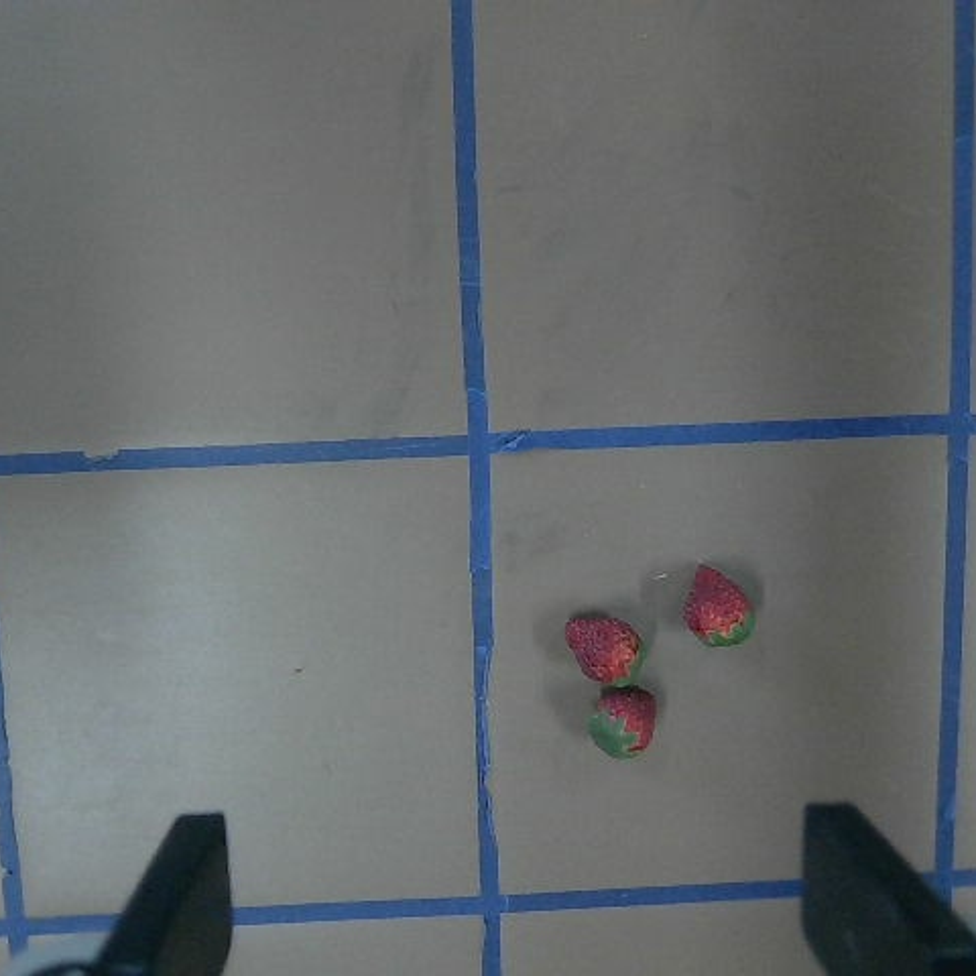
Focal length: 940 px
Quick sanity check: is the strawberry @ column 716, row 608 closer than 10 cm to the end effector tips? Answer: No.
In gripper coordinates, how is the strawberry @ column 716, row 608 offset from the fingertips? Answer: 11.6 cm right, 2.7 cm down, 28.3 cm forward.
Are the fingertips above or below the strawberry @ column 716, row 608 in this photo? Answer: Below.
